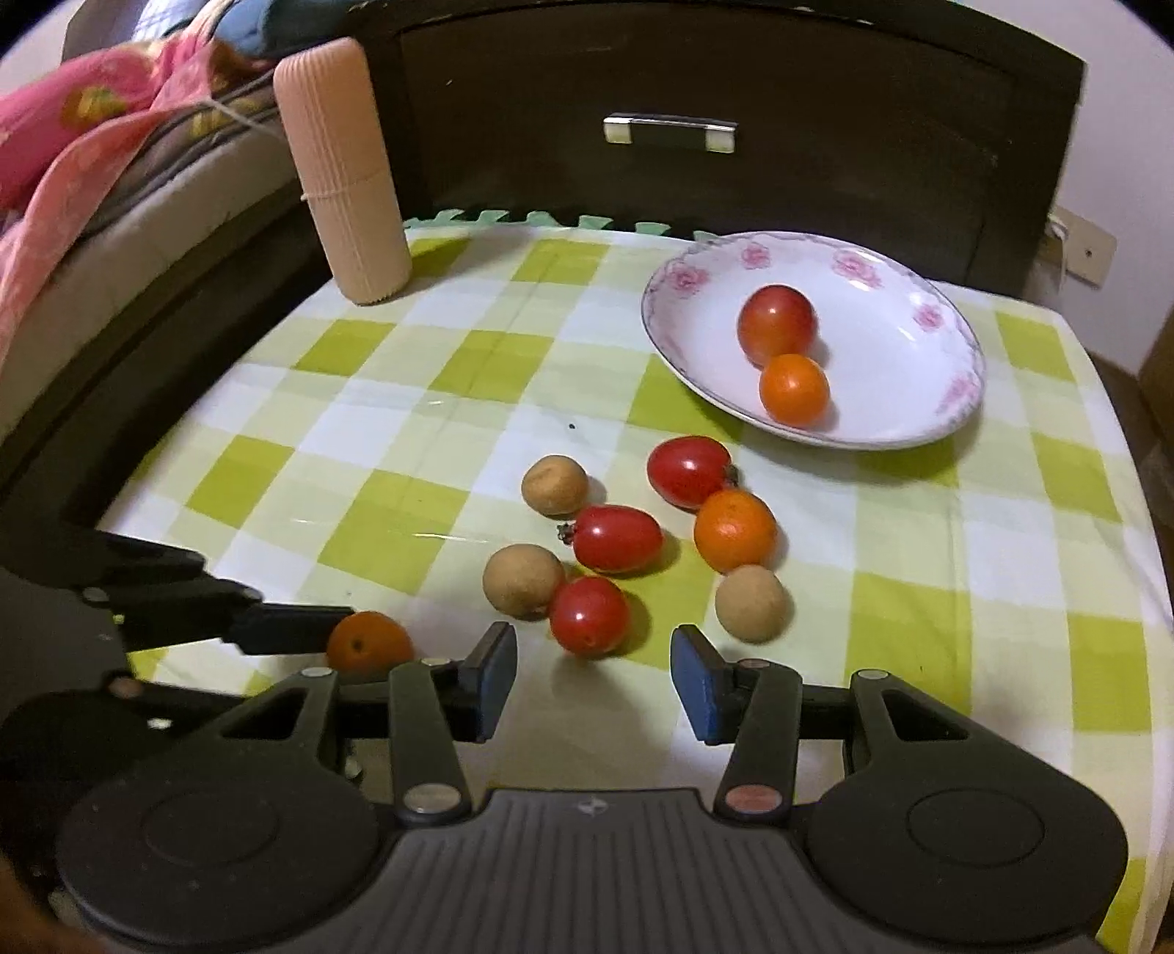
Hooking the tan cylinder @ 323,94 and towing it rightward across the picture would take it which way, away from the centre or toward the centre?
1: away from the centre
2: toward the centre
=> 2
If x runs from the photo's left edge rightward, is the large red tomato @ 588,610's x minus the tan cylinder @ 323,94's x positive?
1: yes
2: no
=> 1
Using screen coordinates where y increases downward, is the dy needed to move a cursor from the tan cylinder @ 323,94 to the large red tomato @ 588,610 positive or negative?
1: negative
2: positive
=> 2
To get the green-and-white checked cloth @ 356,461 out of the picture by the longest sideways route, do I slide it right or left?
1: right
2: left
=> 1
